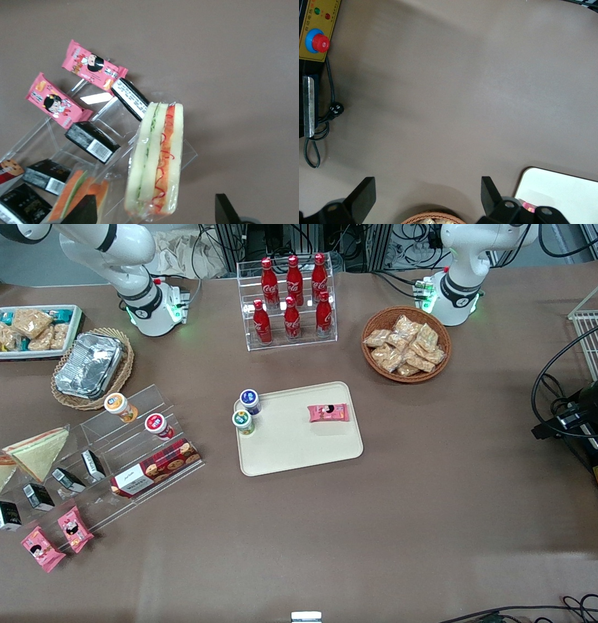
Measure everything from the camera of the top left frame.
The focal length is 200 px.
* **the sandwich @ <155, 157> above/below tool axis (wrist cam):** 0.4 in up.
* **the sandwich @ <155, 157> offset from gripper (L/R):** 0.3 in left.
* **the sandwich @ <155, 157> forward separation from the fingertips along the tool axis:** 2.6 in.
